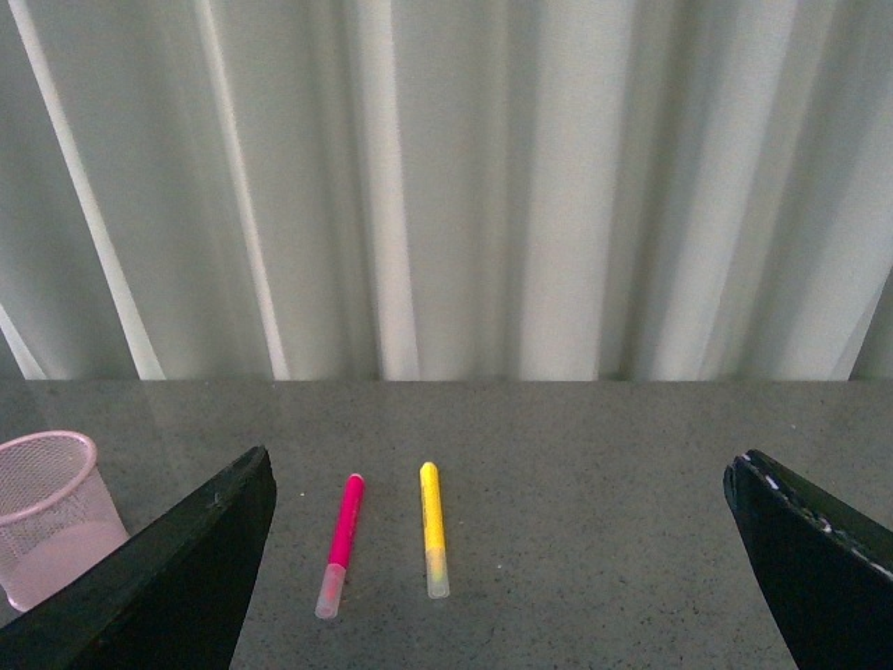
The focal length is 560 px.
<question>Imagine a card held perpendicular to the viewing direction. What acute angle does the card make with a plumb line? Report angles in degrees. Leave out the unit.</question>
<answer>28</answer>
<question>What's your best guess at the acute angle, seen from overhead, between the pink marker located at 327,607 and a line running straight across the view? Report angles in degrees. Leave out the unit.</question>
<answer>88</answer>
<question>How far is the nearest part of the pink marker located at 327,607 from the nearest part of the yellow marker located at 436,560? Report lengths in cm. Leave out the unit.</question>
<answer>5</answer>
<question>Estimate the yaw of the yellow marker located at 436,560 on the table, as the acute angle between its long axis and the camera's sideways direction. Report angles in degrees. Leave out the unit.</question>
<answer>85</answer>
